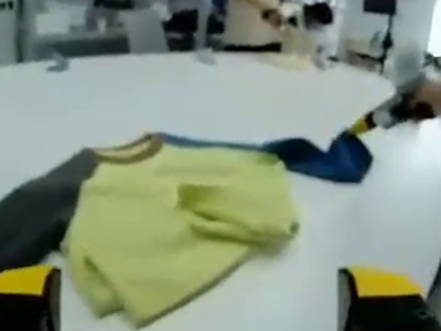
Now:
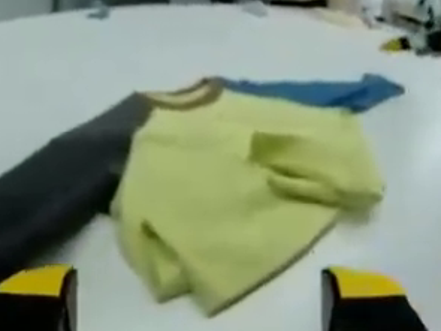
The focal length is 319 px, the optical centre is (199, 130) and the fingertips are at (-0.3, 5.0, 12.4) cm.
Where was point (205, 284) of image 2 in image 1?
[133, 305]
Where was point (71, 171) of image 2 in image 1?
[30, 216]
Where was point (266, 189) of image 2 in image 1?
[188, 231]
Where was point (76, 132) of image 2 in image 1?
[35, 183]
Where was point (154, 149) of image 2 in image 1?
[96, 197]
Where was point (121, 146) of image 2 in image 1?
[71, 195]
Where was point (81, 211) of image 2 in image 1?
[37, 249]
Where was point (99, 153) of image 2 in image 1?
[53, 201]
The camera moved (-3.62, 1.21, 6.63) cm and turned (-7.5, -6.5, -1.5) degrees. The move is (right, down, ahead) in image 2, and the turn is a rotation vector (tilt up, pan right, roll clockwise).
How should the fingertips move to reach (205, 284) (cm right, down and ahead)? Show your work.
Match in image 1: (133, 305)
Lens distortion: too large to triangulate
Depth by eye ≈ 19.3 cm
Right of the camera ≈ 0.4 cm
Down from the camera ≈ 10.1 cm
Offset = (right, down, depth) − fingertips = (0.4, 10.1, 19.3) − (-0.3, 5.0, 12.4) = (0.7, 5.1, 6.9) cm
Between the fingers? no
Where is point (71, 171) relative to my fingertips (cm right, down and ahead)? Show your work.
Match in image 1: (30, 216)
Lens distortion: too large to triangulate
Depth by eye ≈ 27.5 cm
Right of the camera ≈ -11.8 cm
Down from the camera ≈ 3.7 cm
Offset = (right, down, depth) − fingertips = (-11.8, 3.7, 27.5) − (-0.3, 5.0, 12.4) = (-11.5, -1.3, 15.1) cm
Between the fingers? no
